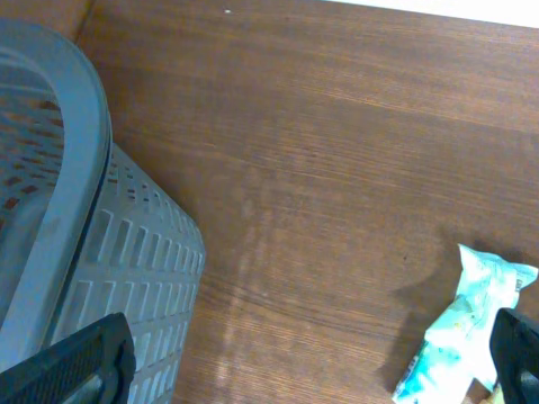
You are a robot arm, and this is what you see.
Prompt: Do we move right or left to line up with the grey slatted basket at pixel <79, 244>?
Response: left

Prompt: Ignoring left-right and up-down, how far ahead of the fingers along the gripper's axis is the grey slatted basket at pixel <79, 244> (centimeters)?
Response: 5.9 centimeters

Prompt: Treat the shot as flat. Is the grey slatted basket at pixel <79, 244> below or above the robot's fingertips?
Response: above

